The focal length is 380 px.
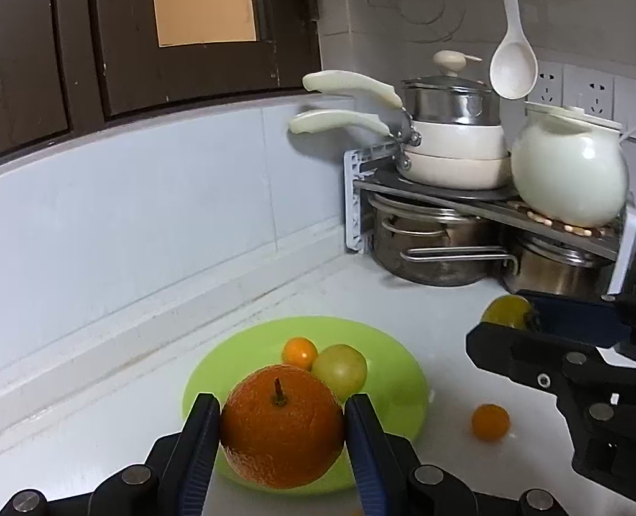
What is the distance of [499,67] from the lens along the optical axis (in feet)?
1.39

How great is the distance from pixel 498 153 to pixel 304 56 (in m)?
0.33

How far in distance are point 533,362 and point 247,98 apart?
49.4 cm

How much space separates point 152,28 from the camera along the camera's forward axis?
1.221 feet

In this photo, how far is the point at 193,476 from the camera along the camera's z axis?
74 millimetres

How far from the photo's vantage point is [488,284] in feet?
1.70

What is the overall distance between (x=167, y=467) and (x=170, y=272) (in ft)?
1.22

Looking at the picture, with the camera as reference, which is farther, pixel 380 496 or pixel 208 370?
pixel 208 370

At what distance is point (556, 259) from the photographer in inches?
16.18

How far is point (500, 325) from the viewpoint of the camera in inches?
4.98

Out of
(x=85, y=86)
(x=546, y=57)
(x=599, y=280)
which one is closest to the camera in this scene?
(x=85, y=86)

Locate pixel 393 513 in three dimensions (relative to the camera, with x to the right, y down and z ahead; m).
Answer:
(0.017, 0.052, 0.065)

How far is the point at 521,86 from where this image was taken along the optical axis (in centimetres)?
40.8

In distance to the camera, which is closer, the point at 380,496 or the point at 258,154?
the point at 380,496

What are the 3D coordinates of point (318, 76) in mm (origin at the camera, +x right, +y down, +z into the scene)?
(5, -217, 420)

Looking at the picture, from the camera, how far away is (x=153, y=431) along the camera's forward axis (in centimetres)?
29.9

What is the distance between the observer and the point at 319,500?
238 mm

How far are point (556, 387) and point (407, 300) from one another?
392 mm

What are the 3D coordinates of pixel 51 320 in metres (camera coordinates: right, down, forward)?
(-0.272, 0.056, 0.318)

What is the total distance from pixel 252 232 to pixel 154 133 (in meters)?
0.19

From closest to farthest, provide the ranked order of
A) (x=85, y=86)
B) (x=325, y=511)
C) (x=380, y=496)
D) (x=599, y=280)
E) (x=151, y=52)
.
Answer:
(x=380, y=496)
(x=325, y=511)
(x=85, y=86)
(x=151, y=52)
(x=599, y=280)

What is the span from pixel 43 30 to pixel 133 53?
0.12m

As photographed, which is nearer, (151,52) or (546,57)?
(151,52)
